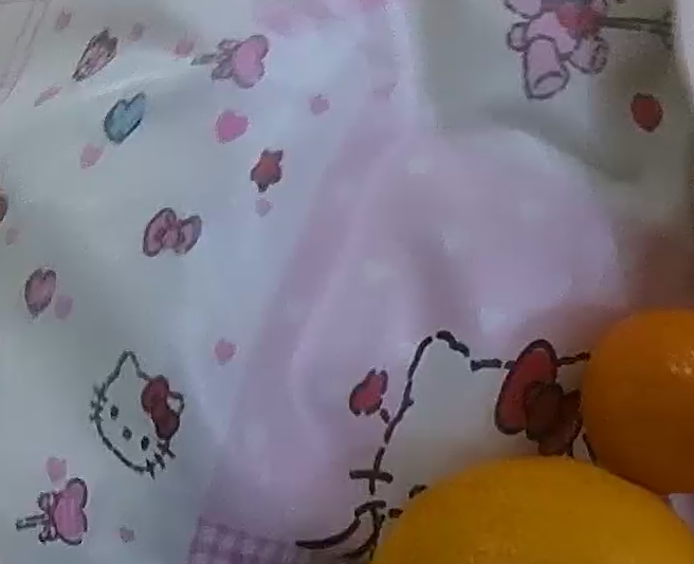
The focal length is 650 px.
In camera coordinates, point [626, 305] has a depth of 12.4 cm.
The distance from point [90, 42] to point [235, 289] is 5.6 cm.
Point [90, 42] has a depth from the camera of 11.1 cm.
From the viewpoint of this photo, point [421, 264] is 11.9 cm away.
